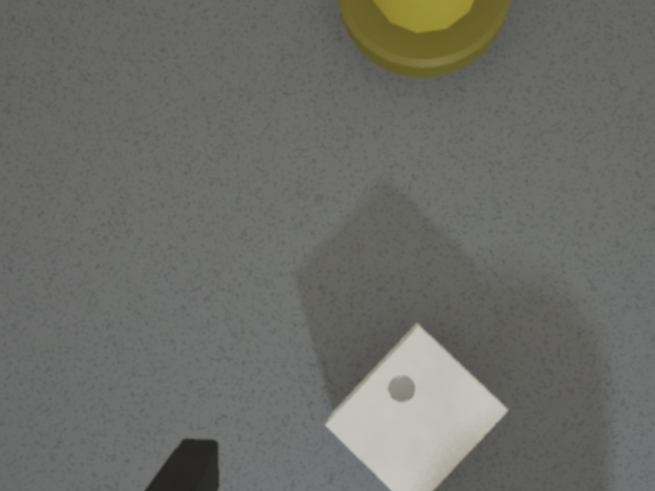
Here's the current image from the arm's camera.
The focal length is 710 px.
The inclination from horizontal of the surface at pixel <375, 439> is 0 deg.
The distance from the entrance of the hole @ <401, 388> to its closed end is 0.5 cm.
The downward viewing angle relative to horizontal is 82 deg.
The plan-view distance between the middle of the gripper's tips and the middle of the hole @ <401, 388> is 0.9 cm.
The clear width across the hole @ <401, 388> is 1.2 cm.
